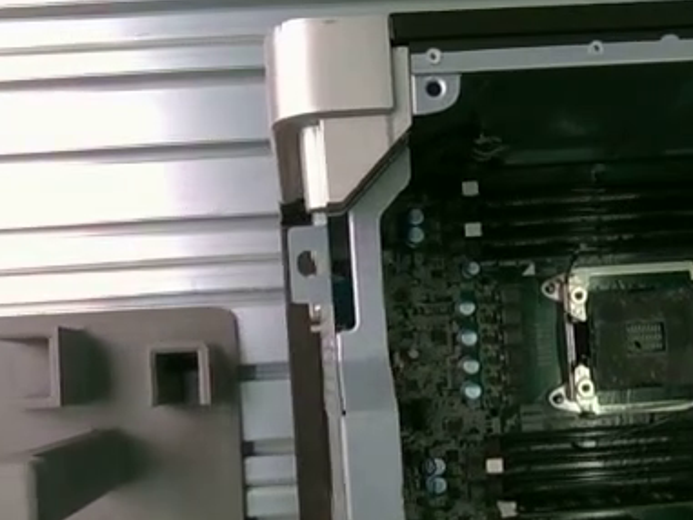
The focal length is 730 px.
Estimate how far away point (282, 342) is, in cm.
38.2
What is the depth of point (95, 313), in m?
0.377
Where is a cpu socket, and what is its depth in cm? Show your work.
Position in the image: (637, 348)
Edges: (632, 264), (642, 409)
Apparent size = √((642 − 632)² + (409 − 264)²) = 145 px
Real size ≈ 7.4 cm
Depth = focal length × real size / apparent size = 730 × 7.4 / 145 = 37.3 cm
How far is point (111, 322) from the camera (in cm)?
37.7
